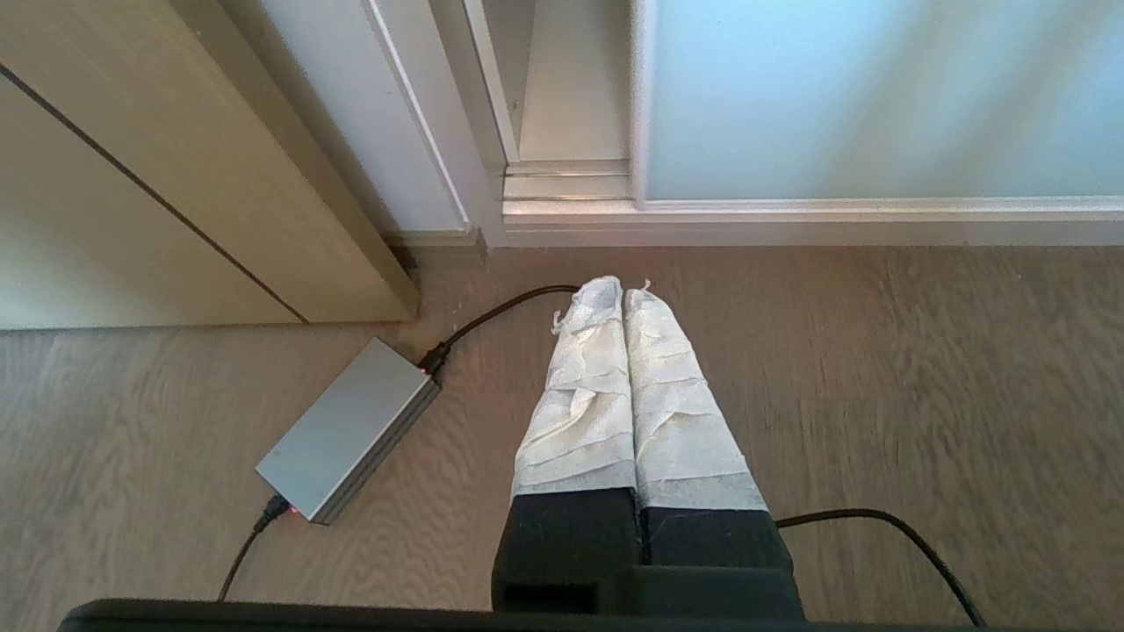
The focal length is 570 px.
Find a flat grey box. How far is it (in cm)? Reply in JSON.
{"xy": [346, 429], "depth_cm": 67.7}
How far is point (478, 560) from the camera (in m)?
0.653
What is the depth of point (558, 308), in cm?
78.2
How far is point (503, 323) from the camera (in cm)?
78.2
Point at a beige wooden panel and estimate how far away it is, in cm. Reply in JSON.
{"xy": [158, 175], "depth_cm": 49.1}
